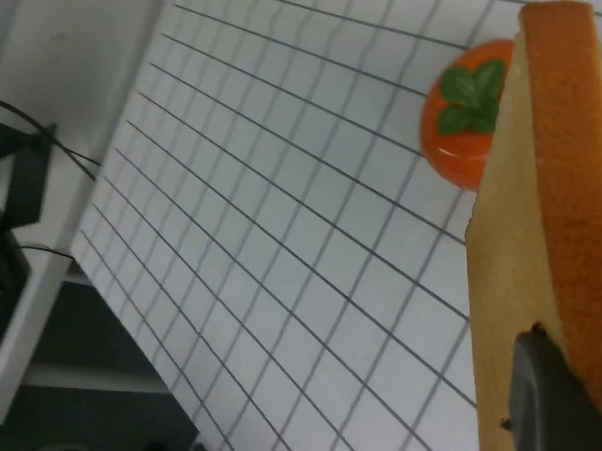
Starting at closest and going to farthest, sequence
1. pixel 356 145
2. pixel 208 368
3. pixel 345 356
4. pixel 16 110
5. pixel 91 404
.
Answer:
pixel 345 356
pixel 356 145
pixel 208 368
pixel 16 110
pixel 91 404

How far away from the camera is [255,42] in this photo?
0.606m

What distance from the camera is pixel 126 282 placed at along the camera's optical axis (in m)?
0.677

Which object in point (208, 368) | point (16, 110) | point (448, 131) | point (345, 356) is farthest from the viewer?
point (16, 110)

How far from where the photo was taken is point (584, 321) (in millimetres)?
93

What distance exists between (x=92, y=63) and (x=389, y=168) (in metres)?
0.641

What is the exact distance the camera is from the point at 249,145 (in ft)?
1.882

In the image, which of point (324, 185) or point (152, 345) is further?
point (152, 345)

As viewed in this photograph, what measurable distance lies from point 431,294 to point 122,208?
464 mm

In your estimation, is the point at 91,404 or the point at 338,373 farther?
the point at 91,404

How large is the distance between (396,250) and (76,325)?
176.4 cm

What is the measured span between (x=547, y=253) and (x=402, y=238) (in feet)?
1.046

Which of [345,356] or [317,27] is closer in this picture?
[345,356]

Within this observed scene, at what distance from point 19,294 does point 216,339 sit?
19.08 inches

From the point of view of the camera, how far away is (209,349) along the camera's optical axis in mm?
539

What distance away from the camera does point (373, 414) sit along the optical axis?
396mm

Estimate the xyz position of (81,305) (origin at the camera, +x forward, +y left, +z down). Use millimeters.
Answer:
(1954, 719, 265)

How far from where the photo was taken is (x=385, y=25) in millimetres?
485

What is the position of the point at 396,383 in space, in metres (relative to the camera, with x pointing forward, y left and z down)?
(0.387, -0.065, 0.109)

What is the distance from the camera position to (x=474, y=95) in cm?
32.8

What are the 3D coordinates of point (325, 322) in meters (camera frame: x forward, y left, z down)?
(0.448, -0.019, 0.077)

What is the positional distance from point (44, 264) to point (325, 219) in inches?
21.60

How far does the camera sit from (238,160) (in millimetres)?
578
